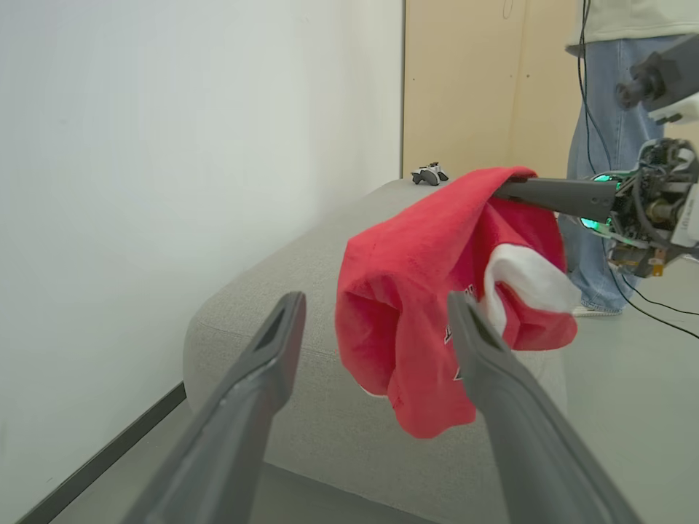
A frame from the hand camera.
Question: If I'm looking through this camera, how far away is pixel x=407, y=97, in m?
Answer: 2.000 meters

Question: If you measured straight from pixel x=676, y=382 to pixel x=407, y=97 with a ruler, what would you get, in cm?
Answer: 181.7 centimeters

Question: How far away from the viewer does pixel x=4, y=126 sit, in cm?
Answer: 51.7 centimeters

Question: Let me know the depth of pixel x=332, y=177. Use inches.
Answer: 52.6 inches

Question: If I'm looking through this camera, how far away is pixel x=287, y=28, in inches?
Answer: 40.7 inches

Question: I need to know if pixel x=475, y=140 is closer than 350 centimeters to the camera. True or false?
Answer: true

